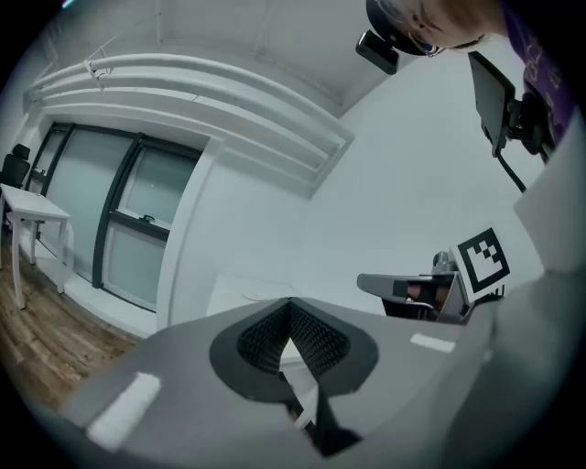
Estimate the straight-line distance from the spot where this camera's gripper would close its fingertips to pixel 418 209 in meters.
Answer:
0.685

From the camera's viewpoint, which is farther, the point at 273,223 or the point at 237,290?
the point at 273,223

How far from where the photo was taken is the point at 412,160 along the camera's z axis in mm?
534

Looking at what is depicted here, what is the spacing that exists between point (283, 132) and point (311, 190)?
606 mm

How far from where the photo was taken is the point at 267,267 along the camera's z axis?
43.94 inches

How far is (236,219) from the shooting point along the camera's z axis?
103.7cm

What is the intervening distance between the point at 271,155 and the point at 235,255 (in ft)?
3.073

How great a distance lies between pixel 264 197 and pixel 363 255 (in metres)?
0.867

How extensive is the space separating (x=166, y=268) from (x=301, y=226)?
1.146 metres

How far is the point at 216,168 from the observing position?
0.982m

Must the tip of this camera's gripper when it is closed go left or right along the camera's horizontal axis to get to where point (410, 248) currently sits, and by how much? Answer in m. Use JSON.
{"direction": "right", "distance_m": 0.496}

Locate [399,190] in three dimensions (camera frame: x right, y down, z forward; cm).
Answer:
(54.2, -21.2, 58.1)

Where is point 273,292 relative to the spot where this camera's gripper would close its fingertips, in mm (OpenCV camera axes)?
(-135, 347, 766)

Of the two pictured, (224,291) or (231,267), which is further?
(231,267)

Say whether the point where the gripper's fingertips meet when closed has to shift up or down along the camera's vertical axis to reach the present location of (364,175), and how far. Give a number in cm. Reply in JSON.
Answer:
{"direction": "up", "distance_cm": 42.8}

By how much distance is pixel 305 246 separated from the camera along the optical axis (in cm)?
116.7

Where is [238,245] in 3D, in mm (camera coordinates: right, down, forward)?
(-419, 95, 1033)

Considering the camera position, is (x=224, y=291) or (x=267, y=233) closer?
(x=224, y=291)

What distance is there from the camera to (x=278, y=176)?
1.191 m

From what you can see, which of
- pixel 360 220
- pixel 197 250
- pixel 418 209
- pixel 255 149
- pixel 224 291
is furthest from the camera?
pixel 255 149

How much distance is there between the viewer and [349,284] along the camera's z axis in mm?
702

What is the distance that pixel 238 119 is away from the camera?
952mm

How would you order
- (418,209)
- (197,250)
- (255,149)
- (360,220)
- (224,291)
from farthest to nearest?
1. (255,149)
2. (197,250)
3. (360,220)
4. (224,291)
5. (418,209)

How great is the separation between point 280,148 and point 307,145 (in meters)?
0.254

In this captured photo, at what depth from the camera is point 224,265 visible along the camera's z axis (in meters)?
0.983

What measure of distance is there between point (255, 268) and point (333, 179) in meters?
0.976

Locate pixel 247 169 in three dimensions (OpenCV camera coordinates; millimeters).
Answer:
(-379, -543, 1083)
